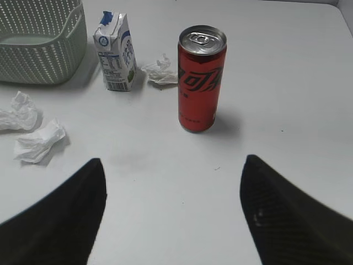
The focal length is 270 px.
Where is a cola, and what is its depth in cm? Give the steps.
Pixel: (199, 80)
Opposite edges: (177, 79), (221, 79)
Span in pixels = 221 - 177 = 44 px
Actual span: about 5.4 cm
Distance from the camera = focal length * actual span / span in pixels = 270 * 5.4 / 44 = 33.1 cm
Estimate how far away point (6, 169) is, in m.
0.37
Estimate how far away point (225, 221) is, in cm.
32.0
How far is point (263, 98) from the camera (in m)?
0.44
